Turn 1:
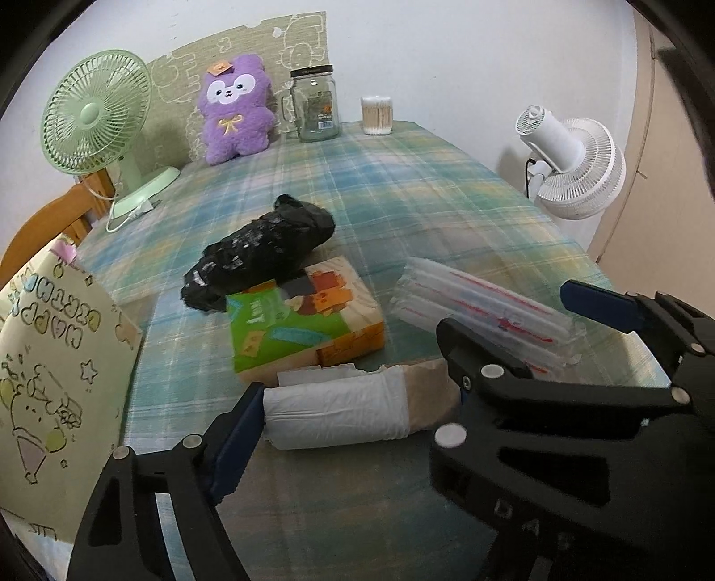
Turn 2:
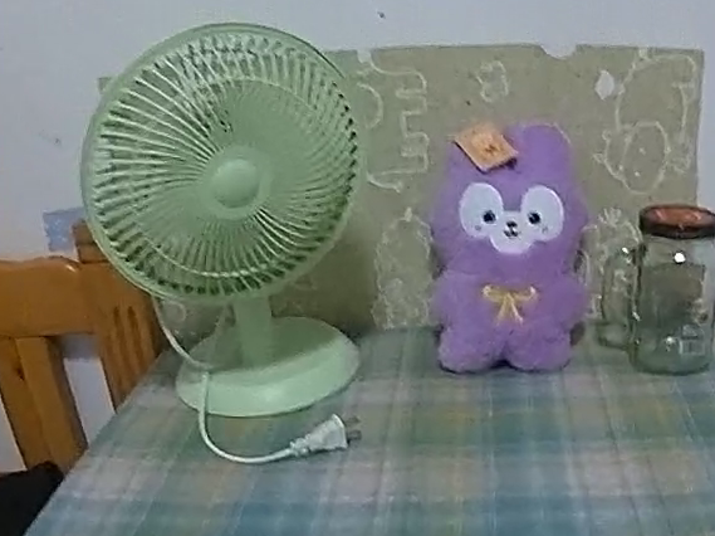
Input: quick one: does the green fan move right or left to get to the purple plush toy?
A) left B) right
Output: B
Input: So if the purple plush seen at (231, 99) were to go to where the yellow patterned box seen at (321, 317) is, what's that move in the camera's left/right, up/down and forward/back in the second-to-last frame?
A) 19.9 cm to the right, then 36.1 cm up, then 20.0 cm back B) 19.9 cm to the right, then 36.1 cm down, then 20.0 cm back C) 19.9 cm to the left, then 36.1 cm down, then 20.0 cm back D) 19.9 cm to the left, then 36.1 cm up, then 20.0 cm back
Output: B
